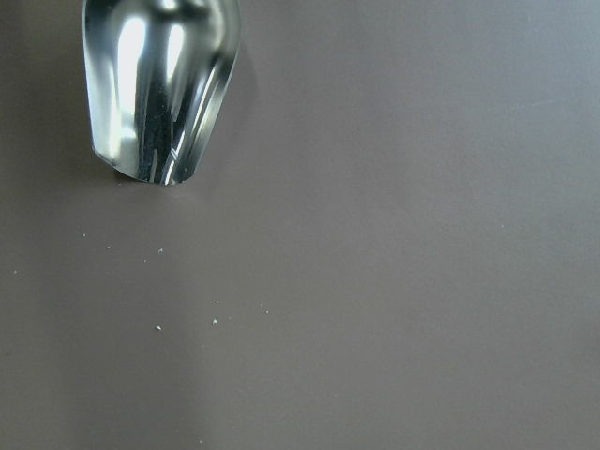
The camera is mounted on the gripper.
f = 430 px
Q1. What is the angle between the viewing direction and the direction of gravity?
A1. 3°.

